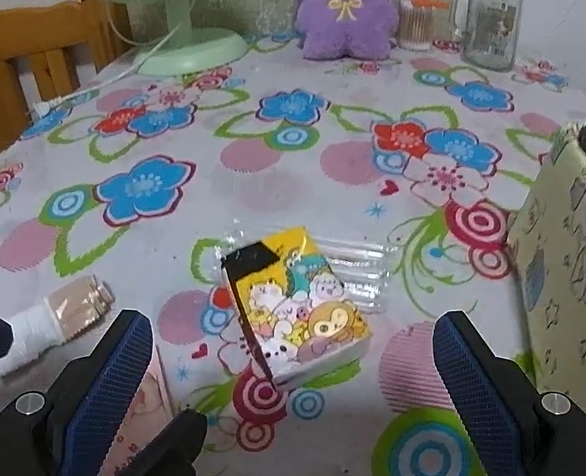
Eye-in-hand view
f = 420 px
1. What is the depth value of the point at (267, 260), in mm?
213 millimetres.
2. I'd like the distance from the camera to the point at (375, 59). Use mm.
517 millimetres.
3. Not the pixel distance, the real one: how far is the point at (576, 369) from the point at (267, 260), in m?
0.154 metres.
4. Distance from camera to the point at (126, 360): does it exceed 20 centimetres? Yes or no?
No.
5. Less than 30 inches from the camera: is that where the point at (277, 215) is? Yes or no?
Yes.
